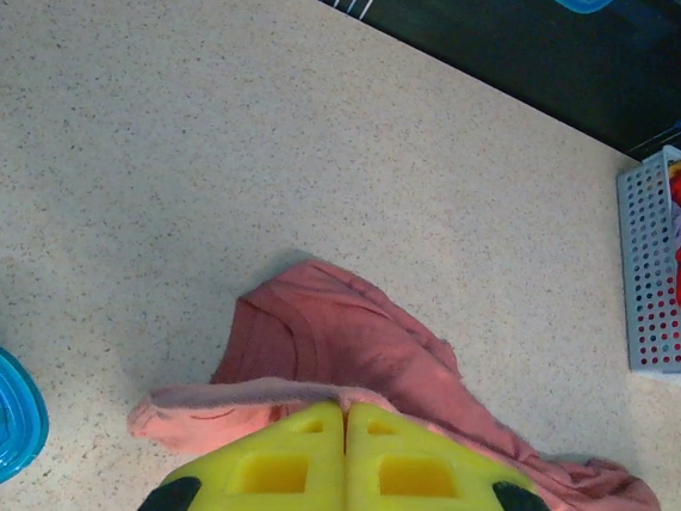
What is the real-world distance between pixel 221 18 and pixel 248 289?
311 millimetres

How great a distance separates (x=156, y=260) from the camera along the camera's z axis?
0.421 meters

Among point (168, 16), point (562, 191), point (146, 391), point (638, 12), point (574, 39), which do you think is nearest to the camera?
point (146, 391)

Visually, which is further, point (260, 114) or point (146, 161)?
point (260, 114)

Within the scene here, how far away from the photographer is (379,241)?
52.2 centimetres

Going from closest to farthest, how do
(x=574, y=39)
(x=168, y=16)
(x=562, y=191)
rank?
1. (x=168, y=16)
2. (x=574, y=39)
3. (x=562, y=191)

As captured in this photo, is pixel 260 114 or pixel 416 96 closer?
pixel 260 114

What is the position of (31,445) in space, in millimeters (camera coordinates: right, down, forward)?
(-181, 112, 268)

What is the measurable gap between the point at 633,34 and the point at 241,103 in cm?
48.7

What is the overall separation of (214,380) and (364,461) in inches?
14.52

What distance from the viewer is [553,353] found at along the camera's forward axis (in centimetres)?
58.1

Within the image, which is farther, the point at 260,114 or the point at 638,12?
the point at 638,12

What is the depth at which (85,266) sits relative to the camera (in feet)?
1.297

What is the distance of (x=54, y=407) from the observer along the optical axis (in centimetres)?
35.9

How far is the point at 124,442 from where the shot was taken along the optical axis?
0.372 metres

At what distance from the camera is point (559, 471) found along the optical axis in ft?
1.686

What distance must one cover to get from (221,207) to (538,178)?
451 millimetres

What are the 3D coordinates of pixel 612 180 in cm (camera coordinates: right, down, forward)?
(42.9, -11.8, 72.8)

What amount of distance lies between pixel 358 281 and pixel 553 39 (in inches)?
16.18

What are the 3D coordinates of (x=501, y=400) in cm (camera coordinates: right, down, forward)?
(18.5, 16.6, 52.9)

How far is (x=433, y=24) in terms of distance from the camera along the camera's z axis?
1.966 ft

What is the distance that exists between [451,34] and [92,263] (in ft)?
1.680

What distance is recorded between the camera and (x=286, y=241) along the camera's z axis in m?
0.477
